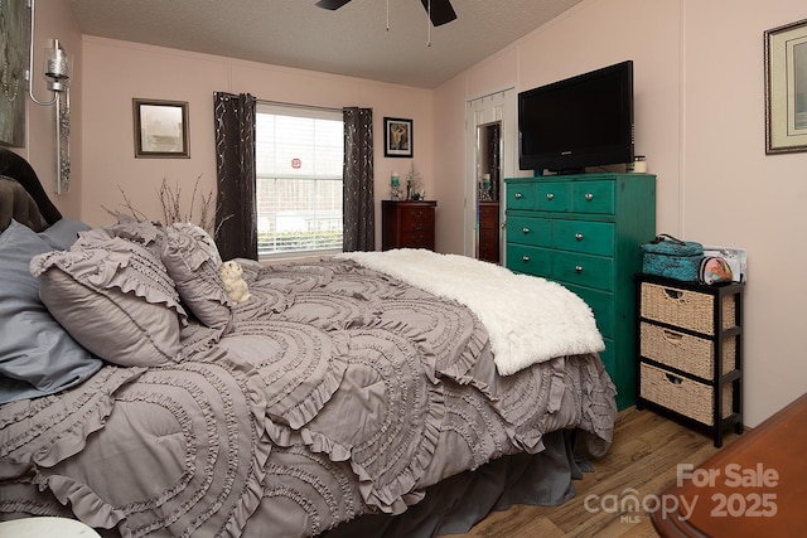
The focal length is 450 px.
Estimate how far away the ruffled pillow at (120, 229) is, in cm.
171.8
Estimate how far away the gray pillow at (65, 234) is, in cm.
174.0
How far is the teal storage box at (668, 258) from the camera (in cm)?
246.3
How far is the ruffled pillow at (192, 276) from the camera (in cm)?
151.3
